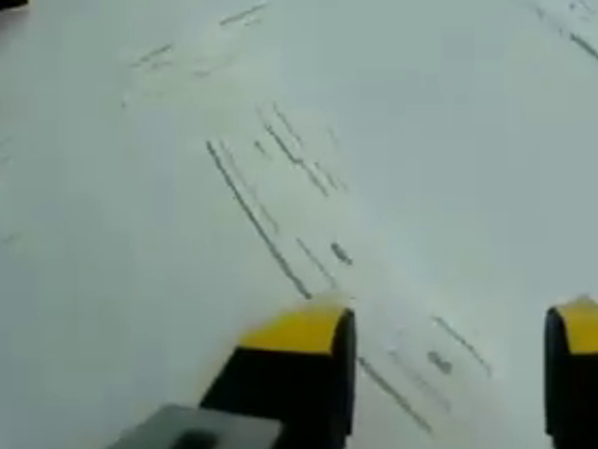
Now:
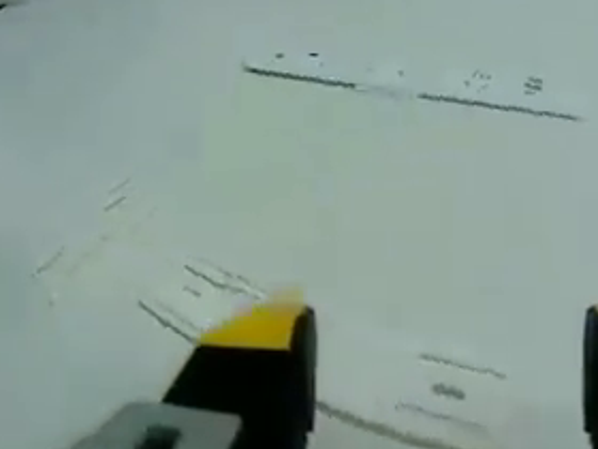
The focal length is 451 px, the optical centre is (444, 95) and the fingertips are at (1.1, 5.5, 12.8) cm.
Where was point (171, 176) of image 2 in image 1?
[294, 14]
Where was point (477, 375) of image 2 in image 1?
[463, 350]
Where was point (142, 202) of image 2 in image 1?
[259, 30]
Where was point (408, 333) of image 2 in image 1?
[440, 288]
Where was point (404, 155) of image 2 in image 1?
[528, 95]
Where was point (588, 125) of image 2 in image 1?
out of view
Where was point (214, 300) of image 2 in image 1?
[283, 174]
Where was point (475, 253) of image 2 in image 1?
[540, 235]
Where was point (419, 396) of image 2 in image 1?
[419, 359]
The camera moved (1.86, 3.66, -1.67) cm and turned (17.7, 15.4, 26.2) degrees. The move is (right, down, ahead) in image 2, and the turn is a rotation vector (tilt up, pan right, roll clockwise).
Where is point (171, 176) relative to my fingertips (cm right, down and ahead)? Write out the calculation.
Match in image 1: (294, 14)
Lens distortion: too large to triangulate
Depth by eye: about 25.4 cm
Right of the camera: about -17.9 cm
Down from the camera: about 5.3 cm
From the fingertips = (right, down, depth) - fingertips = (-17.9, 5.3, 25.4) - (1.1, 5.5, 12.8) = (-19.0, -0.2, 12.6) cm
Between the fingers? no
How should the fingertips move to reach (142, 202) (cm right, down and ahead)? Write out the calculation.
Match in image 1: (259, 30)
Lens distortion: too large to triangulate
Depth by eye: about 23.0 cm
Right of the camera: about -18.9 cm
Down from the camera: about 6.7 cm
From the fingertips = (right, down, depth) - fingertips = (-18.9, 6.7, 23.0) - (1.1, 5.5, 12.8) = (-20.0, 1.2, 10.2) cm
Between the fingers? no
